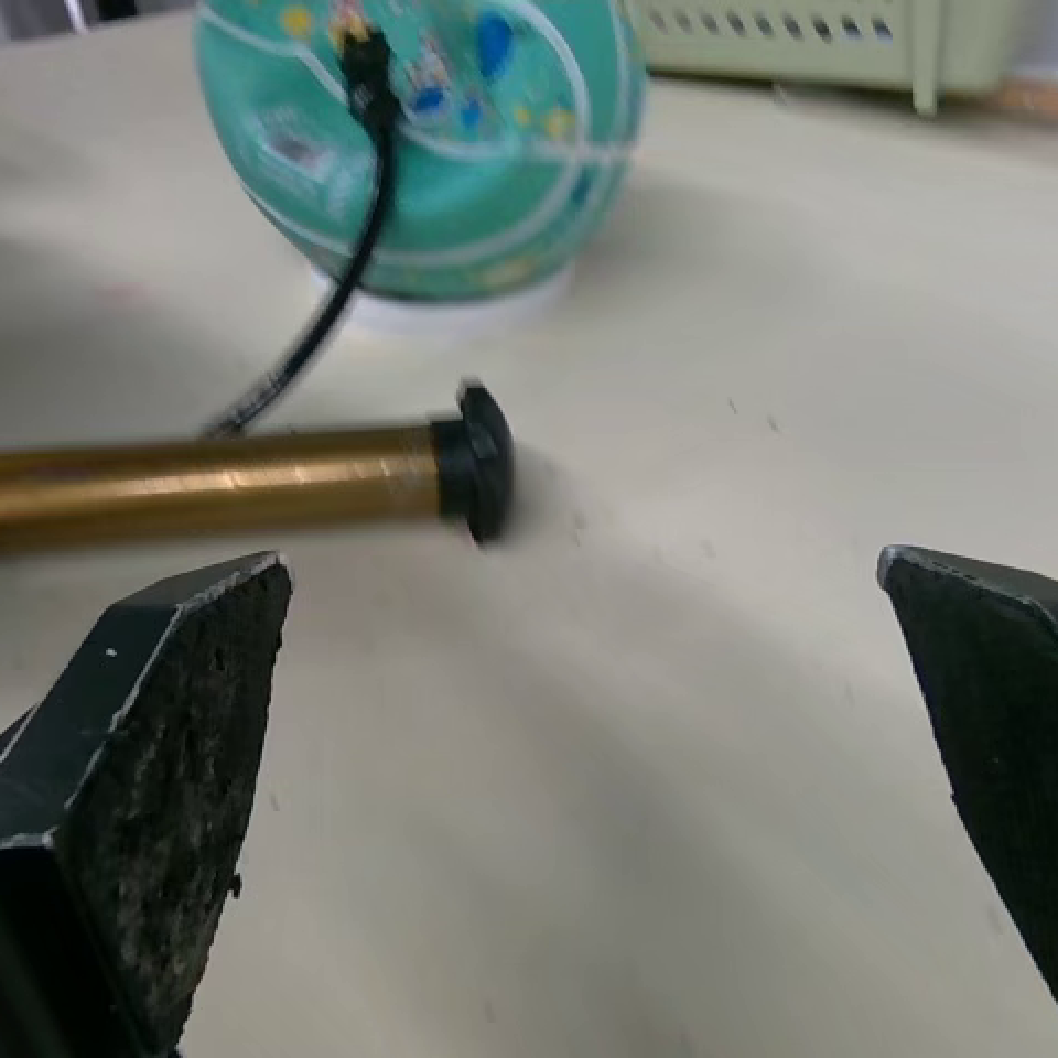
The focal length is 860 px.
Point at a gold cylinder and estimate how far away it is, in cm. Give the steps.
Pixel: (23, 501)
Edge pixels: (188, 443), (194, 533)
Apparent size = √((194 - 188)² + (533 - 443)²) = 90 px
Real size ≈ 2.5 cm
Distance = focal length · real size / apparent size = 860 · 2.5 / 90 = 23.9 cm
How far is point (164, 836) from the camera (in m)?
0.067
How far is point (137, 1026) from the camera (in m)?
0.062
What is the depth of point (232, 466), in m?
0.239
